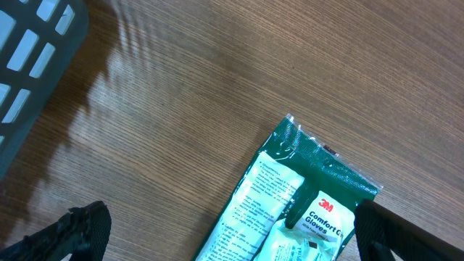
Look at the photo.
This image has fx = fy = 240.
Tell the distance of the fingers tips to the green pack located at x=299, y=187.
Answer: 6.2in
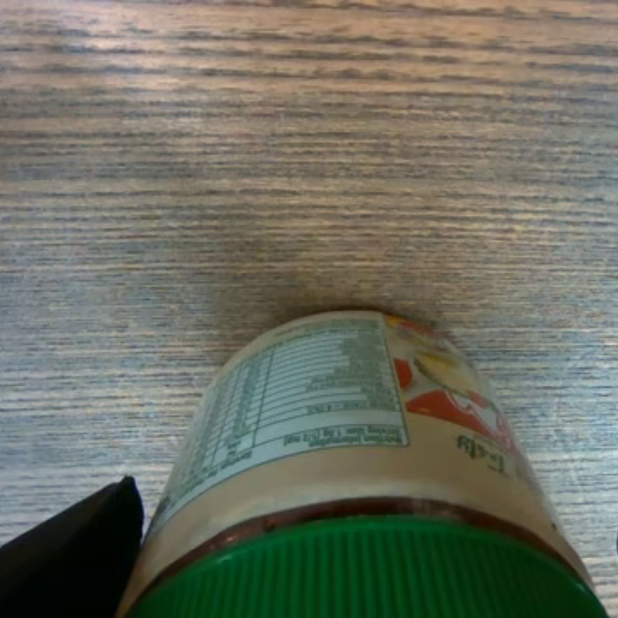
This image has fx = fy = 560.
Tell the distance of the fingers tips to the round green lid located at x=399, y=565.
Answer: 1.5in
